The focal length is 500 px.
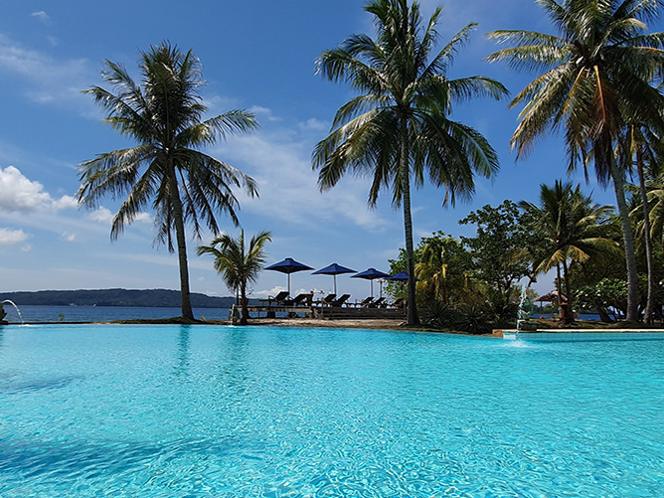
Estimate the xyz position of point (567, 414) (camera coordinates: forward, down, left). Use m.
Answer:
(5.47, 1.81, -2.55)

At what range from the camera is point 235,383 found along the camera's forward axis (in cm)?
743

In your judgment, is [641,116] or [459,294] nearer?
[641,116]

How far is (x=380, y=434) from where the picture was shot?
15.3 feet

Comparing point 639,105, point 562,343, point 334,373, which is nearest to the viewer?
point 334,373

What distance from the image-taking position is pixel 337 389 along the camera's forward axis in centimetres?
696

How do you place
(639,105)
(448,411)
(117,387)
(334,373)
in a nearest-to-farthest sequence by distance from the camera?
(448,411) < (117,387) < (334,373) < (639,105)

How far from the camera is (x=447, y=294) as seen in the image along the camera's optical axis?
2333 cm

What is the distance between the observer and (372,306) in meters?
24.3

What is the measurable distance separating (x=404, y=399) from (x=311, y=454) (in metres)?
2.48

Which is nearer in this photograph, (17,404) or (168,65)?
(17,404)

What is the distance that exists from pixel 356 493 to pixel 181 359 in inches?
305

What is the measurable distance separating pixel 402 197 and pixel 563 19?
824cm

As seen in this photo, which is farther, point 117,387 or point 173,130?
point 173,130

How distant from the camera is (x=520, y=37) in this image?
18.4 m

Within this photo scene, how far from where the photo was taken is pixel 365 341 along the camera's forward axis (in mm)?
14143

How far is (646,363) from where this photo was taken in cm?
994

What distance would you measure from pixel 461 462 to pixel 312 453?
1.20 meters

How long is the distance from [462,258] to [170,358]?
52.5ft

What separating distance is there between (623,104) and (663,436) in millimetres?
15627

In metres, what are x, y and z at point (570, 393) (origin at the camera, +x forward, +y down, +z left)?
(6.70, 1.93, -3.15)

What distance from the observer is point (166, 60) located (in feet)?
67.9

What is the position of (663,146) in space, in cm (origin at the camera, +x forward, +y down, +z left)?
(2024, -391, -1283)
